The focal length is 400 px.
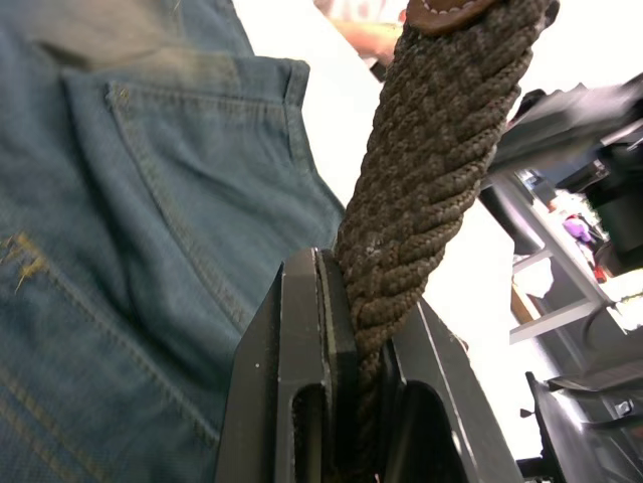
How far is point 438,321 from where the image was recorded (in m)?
0.07

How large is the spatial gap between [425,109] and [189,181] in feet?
0.54

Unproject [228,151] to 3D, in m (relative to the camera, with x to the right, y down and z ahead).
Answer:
(-0.055, -0.054, 0.242)

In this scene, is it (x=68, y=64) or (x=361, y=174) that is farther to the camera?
(x=68, y=64)

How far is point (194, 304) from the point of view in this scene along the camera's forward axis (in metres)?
0.17

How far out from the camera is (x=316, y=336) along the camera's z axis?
6.1 cm

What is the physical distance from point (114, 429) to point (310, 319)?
0.347 ft

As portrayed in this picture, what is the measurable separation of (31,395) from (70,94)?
0.14m

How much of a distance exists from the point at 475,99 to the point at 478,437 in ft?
0.16

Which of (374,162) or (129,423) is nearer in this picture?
(374,162)

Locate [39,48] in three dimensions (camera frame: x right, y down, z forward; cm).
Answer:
(-13.4, -9.1, 18.7)

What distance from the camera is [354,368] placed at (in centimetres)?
6.1

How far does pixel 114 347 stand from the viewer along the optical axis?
14.1 centimetres

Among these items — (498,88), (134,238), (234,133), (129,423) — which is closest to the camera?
(498,88)

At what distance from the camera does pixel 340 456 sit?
0.205 ft

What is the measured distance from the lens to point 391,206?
66 millimetres

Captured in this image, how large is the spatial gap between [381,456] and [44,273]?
0.444 ft

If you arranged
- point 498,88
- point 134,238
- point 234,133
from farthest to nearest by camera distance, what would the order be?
1. point 234,133
2. point 134,238
3. point 498,88

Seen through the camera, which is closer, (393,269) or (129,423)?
(393,269)

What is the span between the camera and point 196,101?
9.56 inches

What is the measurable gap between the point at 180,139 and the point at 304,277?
0.17m

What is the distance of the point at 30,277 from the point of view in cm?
13.7

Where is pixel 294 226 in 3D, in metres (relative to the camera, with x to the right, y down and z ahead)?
(-0.015, -0.008, 0.248)
